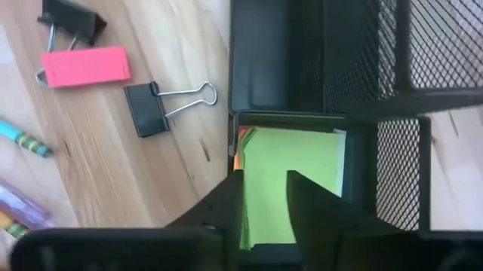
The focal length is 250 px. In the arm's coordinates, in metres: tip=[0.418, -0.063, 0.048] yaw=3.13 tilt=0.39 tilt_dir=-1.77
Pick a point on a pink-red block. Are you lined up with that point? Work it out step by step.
Pink-red block: at (85, 65)
Where the gripper would land: (254, 168)
Error right in the image ≈ -0.107 m
Error up in the image ≈ 0.064 m
Image right, in the arm's axes = (cos(yaw), sin(yaw)) = (cos(3.13), sin(3.13)) = (-1.000, 0.012)
Image up, in the arm's axes = (-sin(yaw), cos(yaw)) = (-0.012, -1.000)
Move = error right * image right + error up * image up = -0.107 * (-1.000, 0.012) + 0.064 * (-0.012, -1.000) = (0.106, -0.065) m
Goal = tip + move = (0.418, -0.063) + (0.106, -0.065) = (0.524, -0.128) m
Distance to move = sqrt(0.106^2 + (-0.065)^2) = 0.124 m
Lined up (within 0.02 m)? 0.124 >= 0.02, so no
